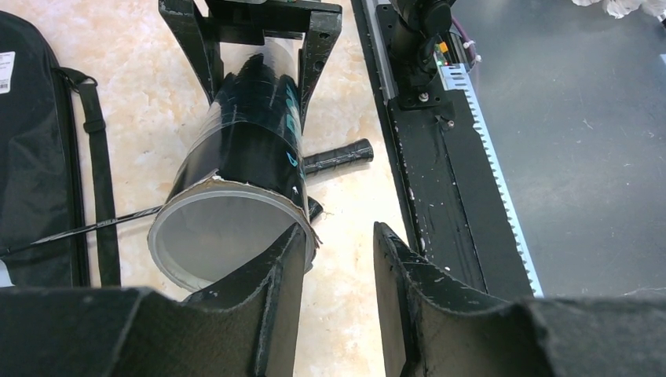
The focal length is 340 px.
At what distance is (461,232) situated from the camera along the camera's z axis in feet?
1.347

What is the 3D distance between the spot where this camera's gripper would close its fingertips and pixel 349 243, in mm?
252

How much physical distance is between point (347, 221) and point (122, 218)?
0.248 meters

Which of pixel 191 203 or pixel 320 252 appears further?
pixel 320 252

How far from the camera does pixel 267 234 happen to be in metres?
0.162

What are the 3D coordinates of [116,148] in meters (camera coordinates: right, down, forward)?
(-0.276, -0.049, 0.418)

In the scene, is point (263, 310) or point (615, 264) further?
point (615, 264)

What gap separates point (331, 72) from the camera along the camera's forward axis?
0.493 meters

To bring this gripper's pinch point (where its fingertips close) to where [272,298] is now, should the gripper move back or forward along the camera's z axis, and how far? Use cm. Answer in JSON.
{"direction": "back", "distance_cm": 7.1}

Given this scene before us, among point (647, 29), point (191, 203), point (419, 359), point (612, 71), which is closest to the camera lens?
point (419, 359)

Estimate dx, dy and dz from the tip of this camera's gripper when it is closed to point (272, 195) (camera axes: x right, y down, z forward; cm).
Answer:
(-2.6, -1.6, -1.2)

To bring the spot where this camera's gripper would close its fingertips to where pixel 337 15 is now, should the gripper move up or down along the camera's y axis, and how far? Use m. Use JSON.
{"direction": "up", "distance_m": 0.134}

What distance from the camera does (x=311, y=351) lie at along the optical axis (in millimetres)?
350

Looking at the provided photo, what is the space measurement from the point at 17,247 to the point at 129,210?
10.7cm

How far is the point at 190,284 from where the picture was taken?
16.1 cm

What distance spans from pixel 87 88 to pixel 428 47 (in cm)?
45.9

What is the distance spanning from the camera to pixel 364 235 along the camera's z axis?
40.2cm

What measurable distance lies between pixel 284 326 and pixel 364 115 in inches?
15.94

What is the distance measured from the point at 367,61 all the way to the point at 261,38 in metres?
0.258

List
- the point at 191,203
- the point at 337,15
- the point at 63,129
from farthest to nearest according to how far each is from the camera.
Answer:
the point at 63,129, the point at 337,15, the point at 191,203

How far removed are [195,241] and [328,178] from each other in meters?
0.277

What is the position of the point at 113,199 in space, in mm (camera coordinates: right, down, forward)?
(-263, 13, 393)

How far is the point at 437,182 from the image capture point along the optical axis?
0.434m

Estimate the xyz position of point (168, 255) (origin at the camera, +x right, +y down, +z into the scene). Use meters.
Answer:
(-0.076, 0.030, 0.150)

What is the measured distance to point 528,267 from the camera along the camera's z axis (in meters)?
0.397

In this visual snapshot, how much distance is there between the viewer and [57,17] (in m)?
0.490
